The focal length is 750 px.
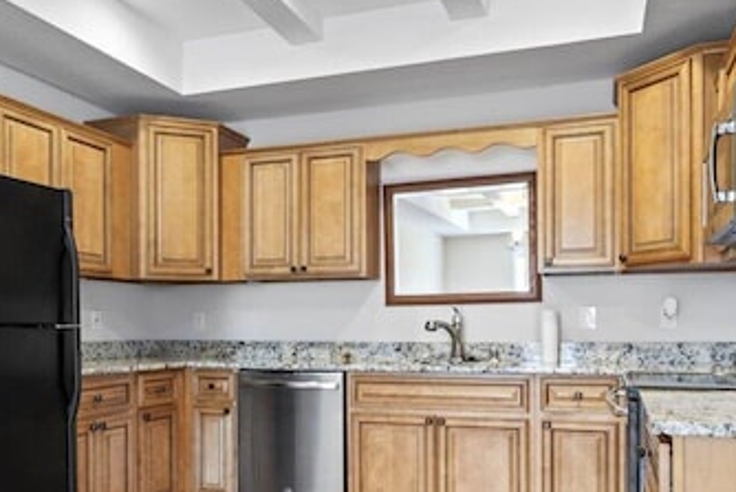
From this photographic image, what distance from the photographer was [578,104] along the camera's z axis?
4.15 m

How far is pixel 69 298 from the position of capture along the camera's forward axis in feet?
9.66

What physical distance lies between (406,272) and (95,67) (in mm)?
1967

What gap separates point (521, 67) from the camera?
12.7 ft

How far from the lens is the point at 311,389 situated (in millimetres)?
3859

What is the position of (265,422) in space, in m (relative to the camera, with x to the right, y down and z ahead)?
(-0.55, 0.94, 3.92)

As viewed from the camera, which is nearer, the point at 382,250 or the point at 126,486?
the point at 126,486

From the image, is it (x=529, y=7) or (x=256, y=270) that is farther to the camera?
(x=256, y=270)

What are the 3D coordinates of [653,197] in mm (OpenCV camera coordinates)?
(1283, -205, 3534)

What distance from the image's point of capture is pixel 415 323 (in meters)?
4.30

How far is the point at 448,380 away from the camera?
3672 millimetres

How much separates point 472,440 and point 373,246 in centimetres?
123

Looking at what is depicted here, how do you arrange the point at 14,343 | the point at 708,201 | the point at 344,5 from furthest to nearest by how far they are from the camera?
the point at 344,5
the point at 708,201
the point at 14,343

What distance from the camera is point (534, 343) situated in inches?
161

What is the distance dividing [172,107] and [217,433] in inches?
74.7

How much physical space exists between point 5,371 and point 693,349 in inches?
125

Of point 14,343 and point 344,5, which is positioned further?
point 344,5

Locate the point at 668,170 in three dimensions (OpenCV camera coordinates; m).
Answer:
(1.33, -0.32, 3.49)

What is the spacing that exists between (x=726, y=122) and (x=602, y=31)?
119 cm

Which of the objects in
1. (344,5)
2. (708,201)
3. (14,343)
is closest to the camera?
(14,343)

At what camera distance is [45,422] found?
2.74 metres

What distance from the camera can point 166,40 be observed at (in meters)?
4.09

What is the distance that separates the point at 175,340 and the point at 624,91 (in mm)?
2931
